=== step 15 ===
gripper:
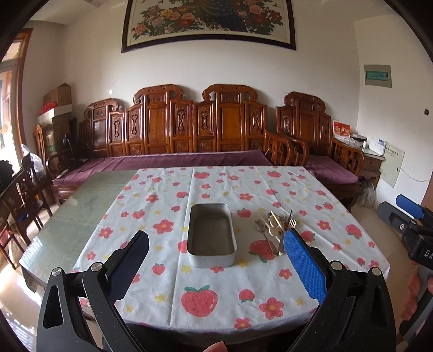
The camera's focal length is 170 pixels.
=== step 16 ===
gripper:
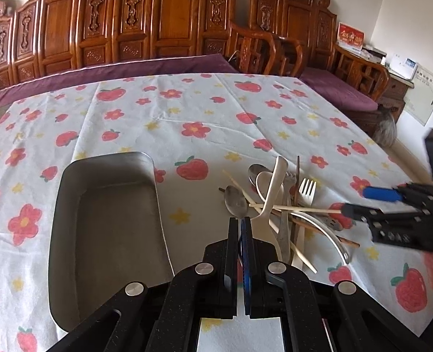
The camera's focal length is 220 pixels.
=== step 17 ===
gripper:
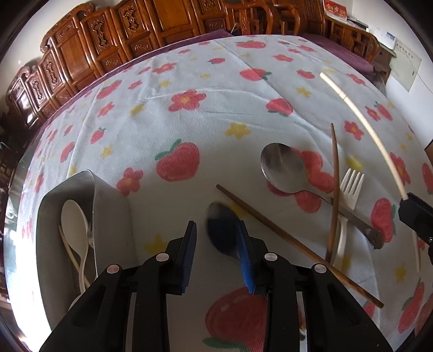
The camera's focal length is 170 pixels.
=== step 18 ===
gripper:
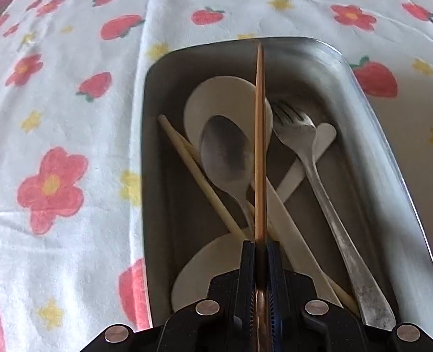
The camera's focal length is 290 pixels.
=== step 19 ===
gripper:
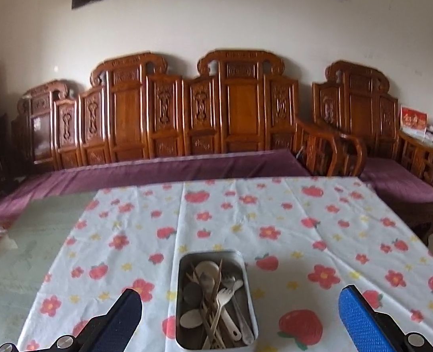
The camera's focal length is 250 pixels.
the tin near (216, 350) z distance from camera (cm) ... 26.7
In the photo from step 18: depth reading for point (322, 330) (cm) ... 6.7
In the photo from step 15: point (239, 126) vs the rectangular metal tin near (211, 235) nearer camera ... rectangular metal tin near (211, 235)
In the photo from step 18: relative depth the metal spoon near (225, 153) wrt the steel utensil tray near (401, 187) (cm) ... 4.3
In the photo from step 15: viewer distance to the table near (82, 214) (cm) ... 52.9
